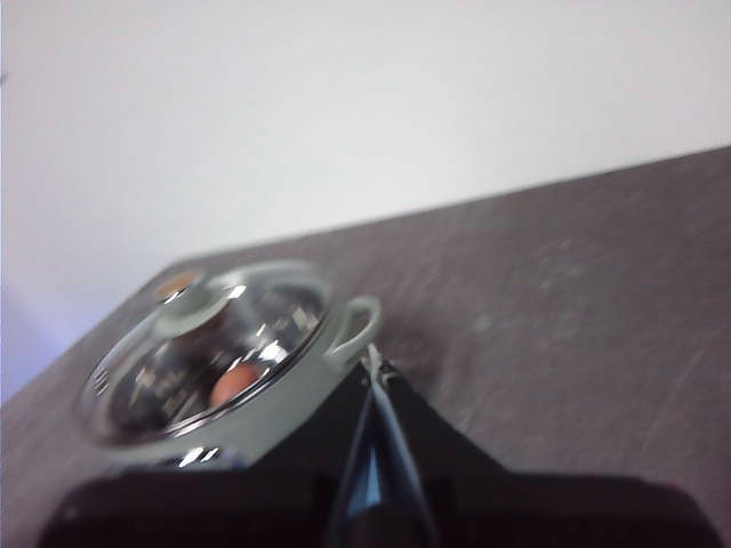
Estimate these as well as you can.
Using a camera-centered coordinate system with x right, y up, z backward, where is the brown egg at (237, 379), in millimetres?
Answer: (-125, -98, -470)
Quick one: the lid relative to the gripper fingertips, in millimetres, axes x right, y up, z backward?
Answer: (-171, -54, -394)
